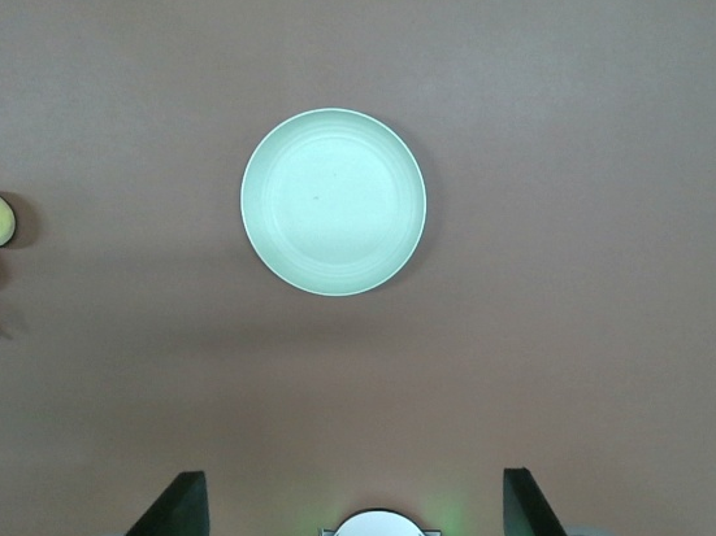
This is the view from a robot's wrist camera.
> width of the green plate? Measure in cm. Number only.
22.3
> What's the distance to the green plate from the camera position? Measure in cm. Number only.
61.9
